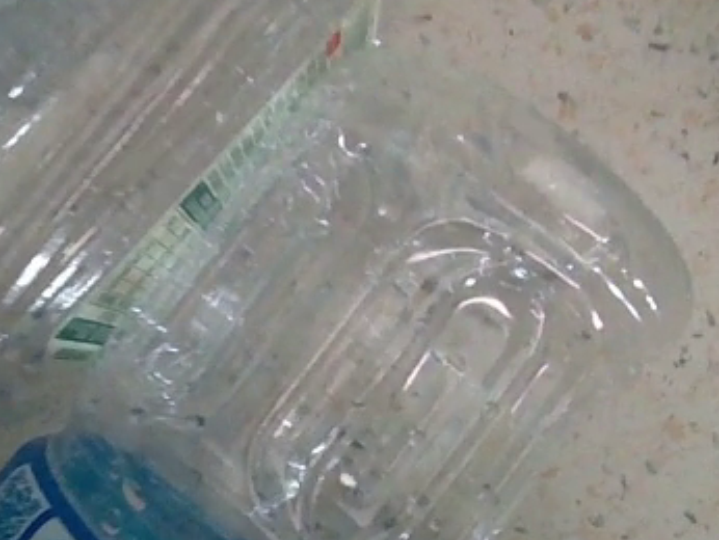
[request] how far away is point [522, 98] from the camera in this shot
(in centimeters)
[reply] 16.1 cm
[request] Estimate the distance between the camera and point [190, 538]. (in centimeters)
[reply] 9.3 cm
[request] Quick one: depth of point [225, 144] (centimeters)?
[reply] 11.4 cm
[request] What's the 3D distance point [71, 13] to point [522, 98] (centimeters)?
[reply] 8.9 cm
[request] Compare the depth of point [267, 200] and point [445, 13]; which is closer to the camera?
[reply] point [267, 200]
[request] depth from camera for point [279, 38]
(in centimeters)
[reply] 11.5 cm
